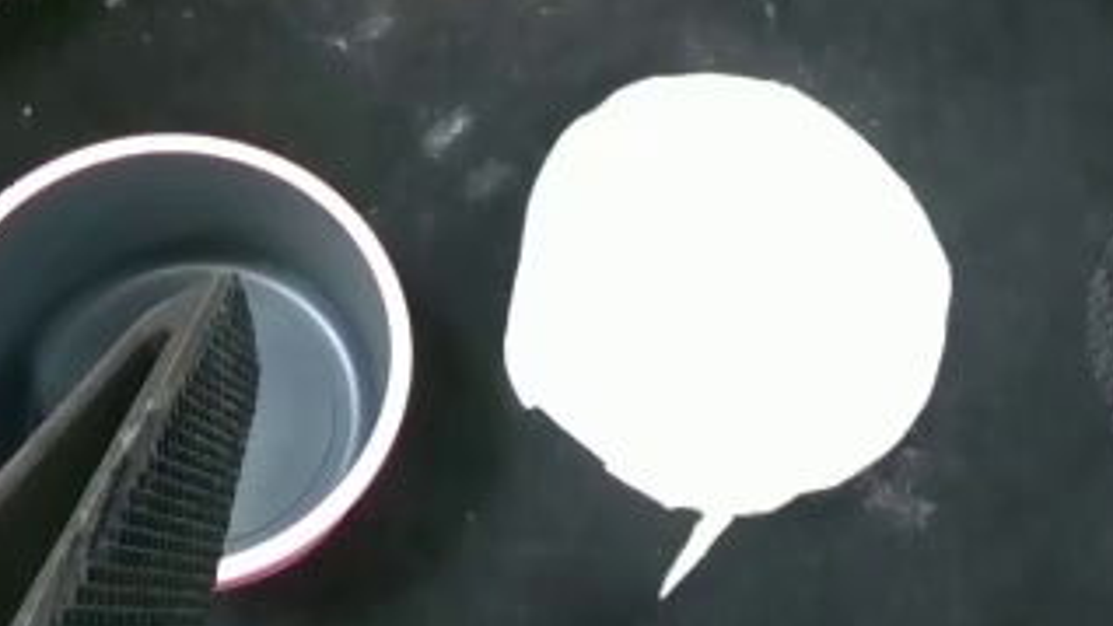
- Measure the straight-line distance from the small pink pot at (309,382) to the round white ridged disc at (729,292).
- Around 10.0 cm
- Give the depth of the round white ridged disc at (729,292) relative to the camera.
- Around 26.0 cm
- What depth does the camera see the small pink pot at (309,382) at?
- Around 26.4 cm
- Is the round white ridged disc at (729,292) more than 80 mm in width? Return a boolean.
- True
